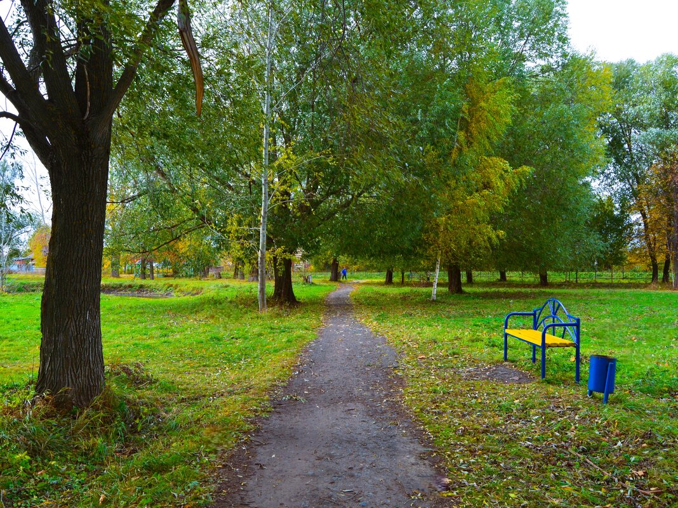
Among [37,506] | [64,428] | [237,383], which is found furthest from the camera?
[237,383]

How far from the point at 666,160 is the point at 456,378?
96.1ft

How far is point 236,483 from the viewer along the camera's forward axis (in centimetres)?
362

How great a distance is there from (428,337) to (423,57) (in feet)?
28.3

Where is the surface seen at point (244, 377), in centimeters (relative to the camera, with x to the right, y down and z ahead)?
(-151, 198, 703)

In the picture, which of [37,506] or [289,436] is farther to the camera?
[289,436]

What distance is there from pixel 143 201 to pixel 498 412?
40.8 feet

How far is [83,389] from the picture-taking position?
4.67 meters

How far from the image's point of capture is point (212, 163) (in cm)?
768

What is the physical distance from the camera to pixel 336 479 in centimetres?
369

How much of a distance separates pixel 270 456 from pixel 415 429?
1632 mm

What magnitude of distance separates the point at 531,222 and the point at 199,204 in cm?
1444

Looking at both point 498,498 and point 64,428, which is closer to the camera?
point 498,498

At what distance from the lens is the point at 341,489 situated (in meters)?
3.51

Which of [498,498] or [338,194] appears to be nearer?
[498,498]

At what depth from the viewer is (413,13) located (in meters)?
5.68

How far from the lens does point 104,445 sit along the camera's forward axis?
411 cm

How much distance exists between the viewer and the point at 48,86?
4.39 m

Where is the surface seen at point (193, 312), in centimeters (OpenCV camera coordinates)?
(-577, 234, 1739)

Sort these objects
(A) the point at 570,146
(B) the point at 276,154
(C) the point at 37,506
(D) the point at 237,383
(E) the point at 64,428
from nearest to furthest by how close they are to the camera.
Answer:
(C) the point at 37,506
(E) the point at 64,428
(D) the point at 237,383
(B) the point at 276,154
(A) the point at 570,146

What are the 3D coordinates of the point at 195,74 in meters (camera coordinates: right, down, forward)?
(-1.06, -1.32, 3.23)

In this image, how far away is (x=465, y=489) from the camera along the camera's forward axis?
3.48 metres

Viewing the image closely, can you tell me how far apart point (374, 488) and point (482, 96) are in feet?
50.5
